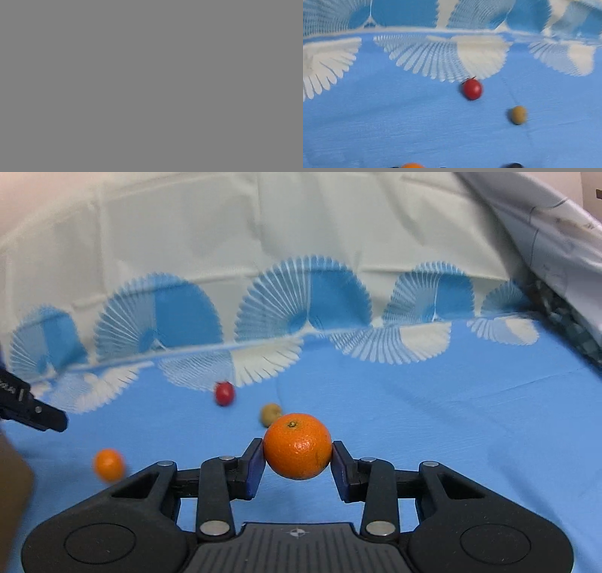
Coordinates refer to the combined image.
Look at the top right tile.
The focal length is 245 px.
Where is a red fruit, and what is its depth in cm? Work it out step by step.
Pixel: (472, 89)
Opposite edges: (464, 81), (479, 96)
Size in the image = √((479 − 464)² + (96 − 81)²) = 21 px
Actual size ≈ 3.3 cm
Depth = focal length × actual size / size in the image = 245 × 3.3 / 21 = 38.5 cm
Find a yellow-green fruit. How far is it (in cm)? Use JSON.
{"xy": [517, 115], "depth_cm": 35.3}
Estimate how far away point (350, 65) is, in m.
0.38
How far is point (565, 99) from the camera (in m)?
0.41
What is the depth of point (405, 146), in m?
0.32
